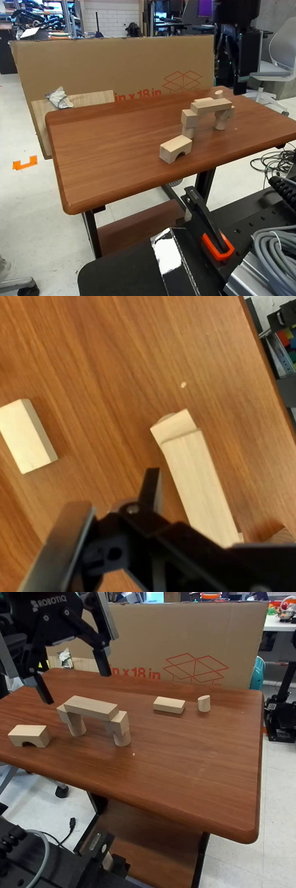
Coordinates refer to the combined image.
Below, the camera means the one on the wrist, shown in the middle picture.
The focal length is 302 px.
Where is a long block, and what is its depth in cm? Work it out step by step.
Position in the image: (200, 488)
Opposite edges: (181, 499), (220, 484)
Span in the image = √((220 − 181)² + (499 − 484)²) = 42 px
Actual span ≈ 2.9 cm
Distance from the camera = focal length × actual span / span in the image = 302 × 2.9 / 42 = 20.9 cm
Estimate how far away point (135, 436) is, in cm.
27.7
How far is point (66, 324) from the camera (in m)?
0.263
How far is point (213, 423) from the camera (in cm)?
27.6
